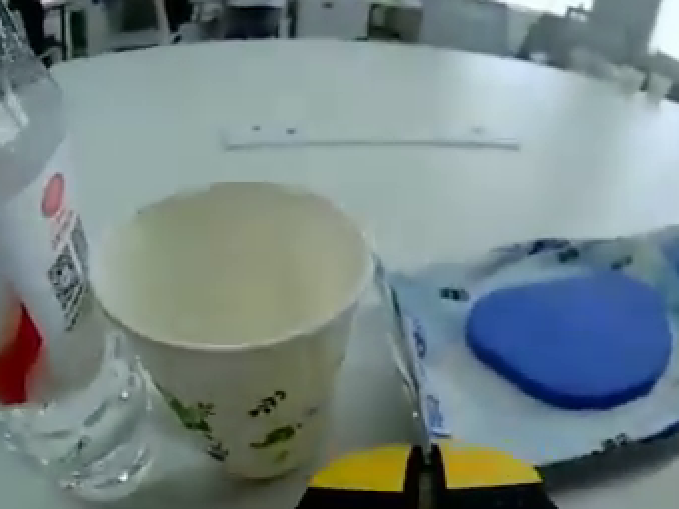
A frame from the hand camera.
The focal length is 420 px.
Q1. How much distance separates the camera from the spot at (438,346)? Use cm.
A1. 16.9 cm

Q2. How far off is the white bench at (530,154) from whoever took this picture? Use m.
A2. 0.386 m

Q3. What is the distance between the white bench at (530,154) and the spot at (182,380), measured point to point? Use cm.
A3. 39.5 cm

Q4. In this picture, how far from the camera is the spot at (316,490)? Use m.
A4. 0.086 m

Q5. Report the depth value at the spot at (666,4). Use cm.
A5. 166.1 cm

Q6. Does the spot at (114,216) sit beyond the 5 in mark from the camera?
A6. Yep

